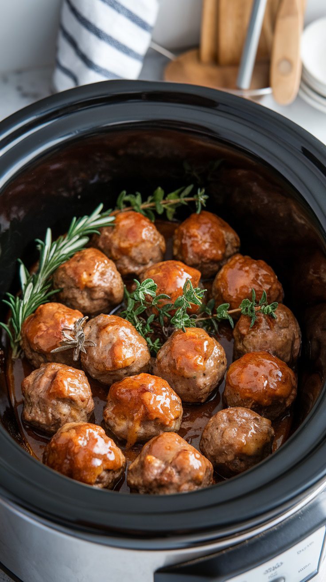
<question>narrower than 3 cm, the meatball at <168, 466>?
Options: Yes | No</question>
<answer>No</answer>
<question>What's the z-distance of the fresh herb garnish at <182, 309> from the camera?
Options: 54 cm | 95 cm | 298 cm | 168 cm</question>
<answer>54 cm</answer>
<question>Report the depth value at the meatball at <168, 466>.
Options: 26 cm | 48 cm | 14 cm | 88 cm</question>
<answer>48 cm</answer>
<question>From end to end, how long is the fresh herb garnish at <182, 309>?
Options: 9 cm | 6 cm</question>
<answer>9 cm</answer>
